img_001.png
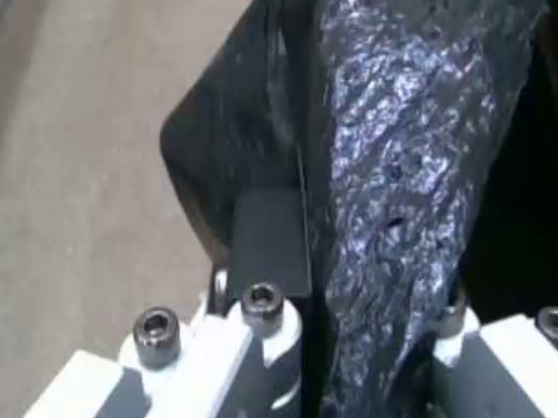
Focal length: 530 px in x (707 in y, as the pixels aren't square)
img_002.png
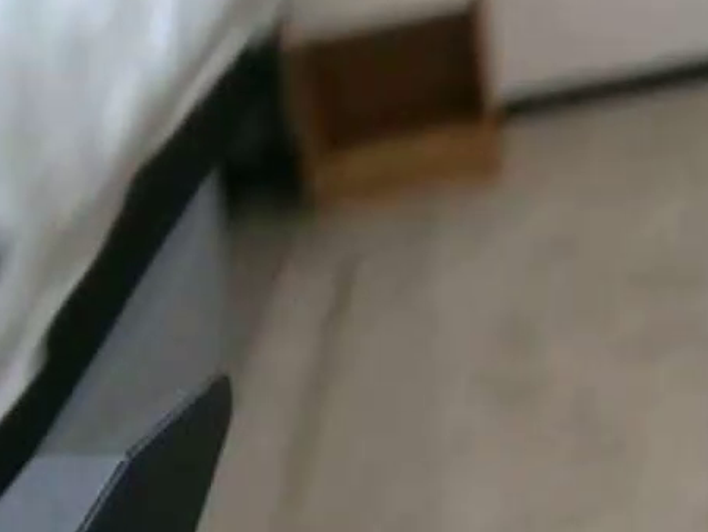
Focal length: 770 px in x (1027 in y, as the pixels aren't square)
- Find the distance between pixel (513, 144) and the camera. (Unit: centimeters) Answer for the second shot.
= 175.8
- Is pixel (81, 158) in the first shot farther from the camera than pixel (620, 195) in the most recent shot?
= No.
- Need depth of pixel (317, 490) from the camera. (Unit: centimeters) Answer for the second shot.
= 94.2
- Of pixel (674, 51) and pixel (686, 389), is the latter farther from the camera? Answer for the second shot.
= No.
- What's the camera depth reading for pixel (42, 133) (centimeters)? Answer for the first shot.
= 63.9
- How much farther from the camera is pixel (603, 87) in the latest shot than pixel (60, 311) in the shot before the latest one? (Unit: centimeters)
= 130.7
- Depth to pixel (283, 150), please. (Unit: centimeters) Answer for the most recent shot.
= 189.8
